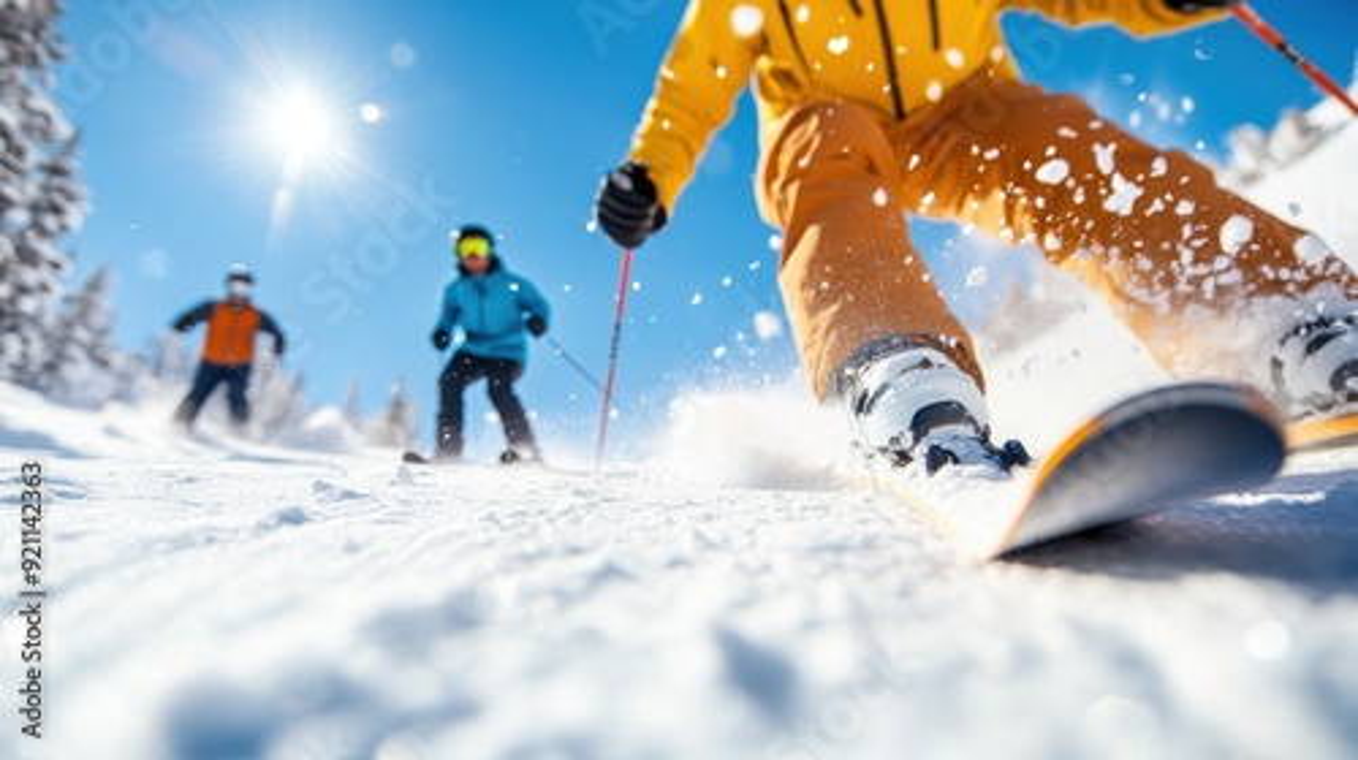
distance from camera to the white ski boot seen at (924, 413)	1.23 m
